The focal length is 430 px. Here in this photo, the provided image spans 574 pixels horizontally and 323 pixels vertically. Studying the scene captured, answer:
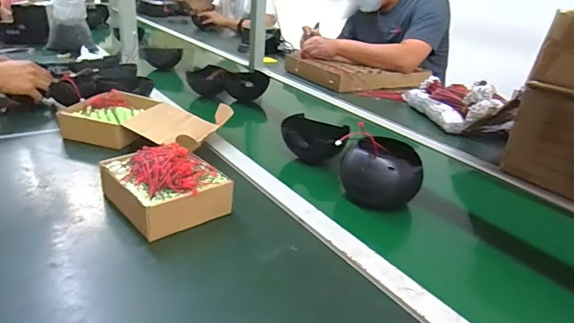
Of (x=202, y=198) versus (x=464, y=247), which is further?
(x=464, y=247)

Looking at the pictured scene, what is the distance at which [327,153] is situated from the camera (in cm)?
83.0

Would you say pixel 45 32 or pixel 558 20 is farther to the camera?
pixel 45 32

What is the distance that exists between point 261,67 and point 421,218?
2.720 feet

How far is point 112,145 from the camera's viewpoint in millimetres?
824

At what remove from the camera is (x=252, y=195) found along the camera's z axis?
2.308ft

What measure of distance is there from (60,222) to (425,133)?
0.969 m

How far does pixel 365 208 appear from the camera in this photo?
28.43 inches

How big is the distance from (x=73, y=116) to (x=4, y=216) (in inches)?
11.99

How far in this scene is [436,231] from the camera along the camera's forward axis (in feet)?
3.234

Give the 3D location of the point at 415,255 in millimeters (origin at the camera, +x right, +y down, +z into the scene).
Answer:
(302, 219, 1004)

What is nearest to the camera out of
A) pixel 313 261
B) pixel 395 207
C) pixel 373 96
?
pixel 313 261

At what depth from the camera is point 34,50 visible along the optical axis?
153.2 centimetres

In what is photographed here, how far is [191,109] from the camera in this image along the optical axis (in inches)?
47.91

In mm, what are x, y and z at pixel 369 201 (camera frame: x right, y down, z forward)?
(135, 66, 704)

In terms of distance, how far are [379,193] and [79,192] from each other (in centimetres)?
46.9

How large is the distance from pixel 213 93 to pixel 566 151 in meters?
0.834

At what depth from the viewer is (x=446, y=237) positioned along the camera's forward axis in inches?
38.31

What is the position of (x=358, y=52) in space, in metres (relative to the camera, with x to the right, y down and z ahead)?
(0.243, -0.371, 1.457)

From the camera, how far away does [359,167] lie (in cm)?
67.2

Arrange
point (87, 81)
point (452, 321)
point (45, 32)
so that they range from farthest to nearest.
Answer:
point (45, 32)
point (87, 81)
point (452, 321)

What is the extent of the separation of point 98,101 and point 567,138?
2.994 ft

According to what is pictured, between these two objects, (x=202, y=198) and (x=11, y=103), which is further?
(x=11, y=103)
